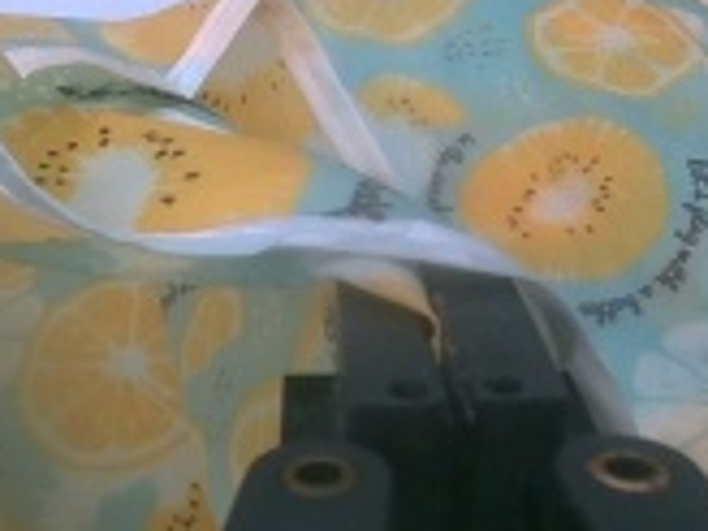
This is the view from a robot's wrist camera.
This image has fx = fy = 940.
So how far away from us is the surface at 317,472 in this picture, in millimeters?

That's 73 millimeters.

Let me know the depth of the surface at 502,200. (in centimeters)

I'd estimate 22.4 centimeters.

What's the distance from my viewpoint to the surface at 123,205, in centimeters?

Roughly 15.0 centimeters.

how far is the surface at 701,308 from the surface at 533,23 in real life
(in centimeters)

The distance is about 10.1 centimeters.

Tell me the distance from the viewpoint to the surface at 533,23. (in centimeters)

Looks like 26.2 centimeters.

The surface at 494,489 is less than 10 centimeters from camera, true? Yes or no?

yes

